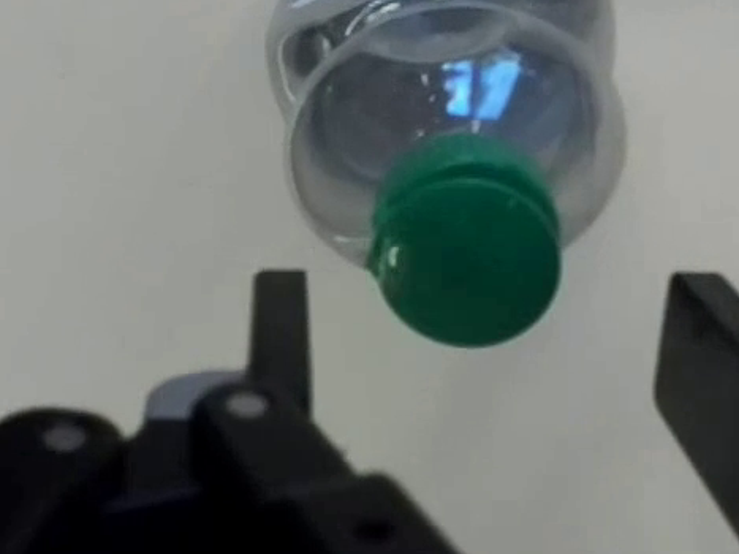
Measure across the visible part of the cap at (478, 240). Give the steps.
True size ≈ 2.8 cm
Edge pixels: (371, 240), (559, 240)
Size in pixels = 559 - 371 = 188 px
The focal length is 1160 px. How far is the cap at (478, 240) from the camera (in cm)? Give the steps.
Distance = focal length · true size / size in pixels = 1160 · 2.8 / 188 = 17.3 cm
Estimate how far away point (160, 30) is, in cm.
41.0
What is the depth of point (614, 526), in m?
0.486
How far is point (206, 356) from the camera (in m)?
0.465
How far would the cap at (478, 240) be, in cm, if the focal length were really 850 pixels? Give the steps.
Distance = focal length · true size / size in pixels = 850 · 2.8 / 188 = 12.7 cm
